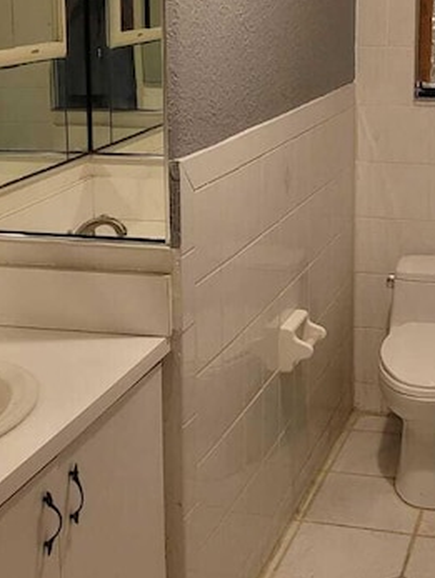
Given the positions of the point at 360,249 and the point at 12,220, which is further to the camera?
the point at 360,249

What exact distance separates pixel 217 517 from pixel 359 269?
1.41 metres

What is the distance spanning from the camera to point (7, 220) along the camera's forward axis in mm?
2431

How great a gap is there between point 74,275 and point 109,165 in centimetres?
39

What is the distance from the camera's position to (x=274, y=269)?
281 cm

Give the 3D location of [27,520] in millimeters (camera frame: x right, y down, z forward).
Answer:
(-291, 355, 1776)

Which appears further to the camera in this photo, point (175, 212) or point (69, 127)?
point (69, 127)

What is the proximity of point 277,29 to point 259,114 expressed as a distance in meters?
0.25

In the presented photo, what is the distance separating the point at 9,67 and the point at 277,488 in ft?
4.36

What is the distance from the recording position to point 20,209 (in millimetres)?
2455

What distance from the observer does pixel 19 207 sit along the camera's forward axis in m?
2.46

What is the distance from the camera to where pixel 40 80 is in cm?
252

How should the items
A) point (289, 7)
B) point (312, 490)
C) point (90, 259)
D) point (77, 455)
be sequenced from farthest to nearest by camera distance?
point (312, 490)
point (289, 7)
point (90, 259)
point (77, 455)

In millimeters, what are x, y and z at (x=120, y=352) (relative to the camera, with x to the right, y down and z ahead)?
(-184, 119, 2155)

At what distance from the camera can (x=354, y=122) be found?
11.7 ft

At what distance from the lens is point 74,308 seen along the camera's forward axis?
2.30 metres

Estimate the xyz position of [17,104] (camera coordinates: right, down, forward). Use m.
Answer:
(-0.45, -0.42, 2.50)

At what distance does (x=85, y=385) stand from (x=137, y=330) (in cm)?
27

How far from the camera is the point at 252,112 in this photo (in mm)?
2558

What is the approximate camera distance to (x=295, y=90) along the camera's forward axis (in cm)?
289

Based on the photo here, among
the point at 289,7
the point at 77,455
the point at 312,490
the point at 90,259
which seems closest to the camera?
the point at 77,455

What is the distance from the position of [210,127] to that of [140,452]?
0.68 meters

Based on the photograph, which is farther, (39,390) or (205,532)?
(205,532)
